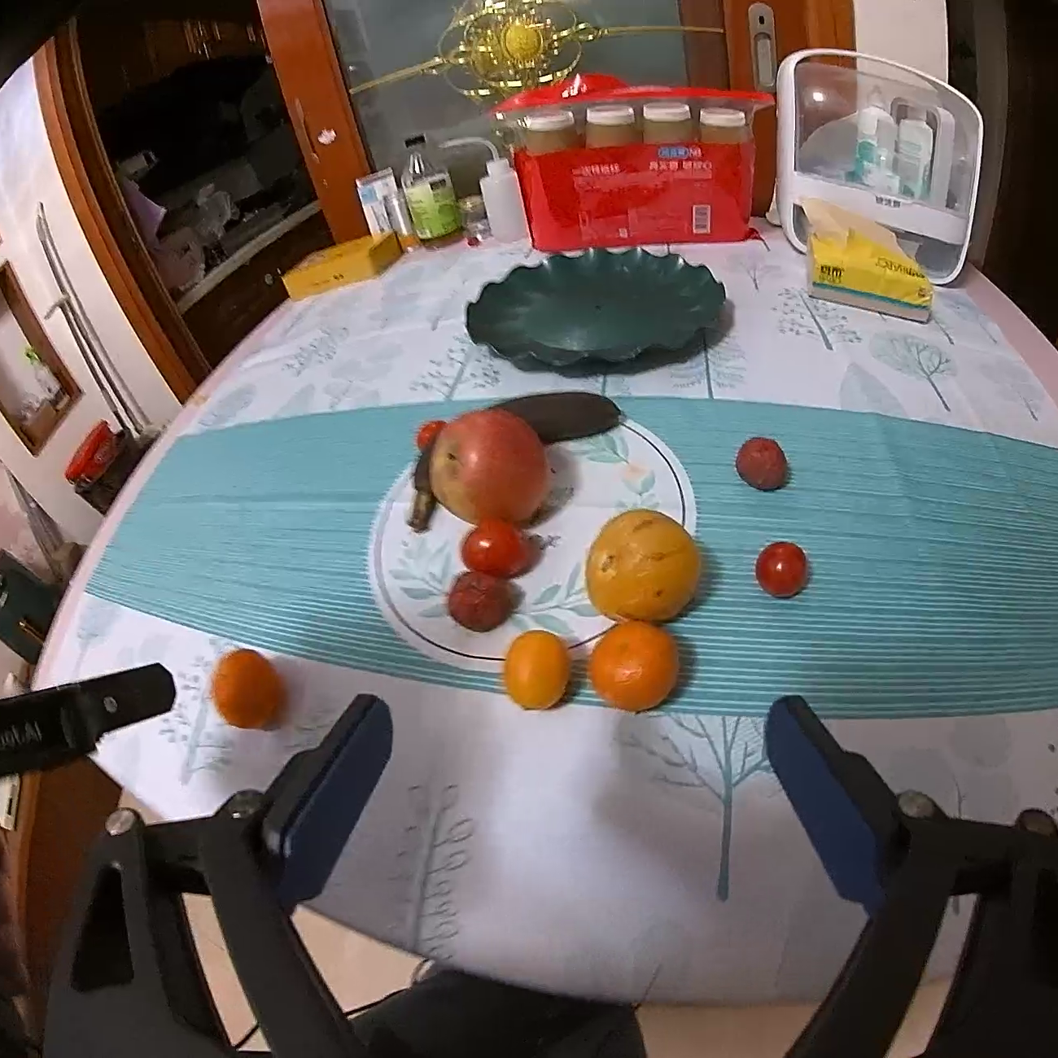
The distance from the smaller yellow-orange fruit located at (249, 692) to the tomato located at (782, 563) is 291 millimeters.
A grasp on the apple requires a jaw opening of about 67 millimeters.
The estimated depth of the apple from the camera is 256 millimeters.
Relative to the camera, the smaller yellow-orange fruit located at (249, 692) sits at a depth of 222 millimeters.
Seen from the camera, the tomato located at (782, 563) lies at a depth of 234 millimeters.
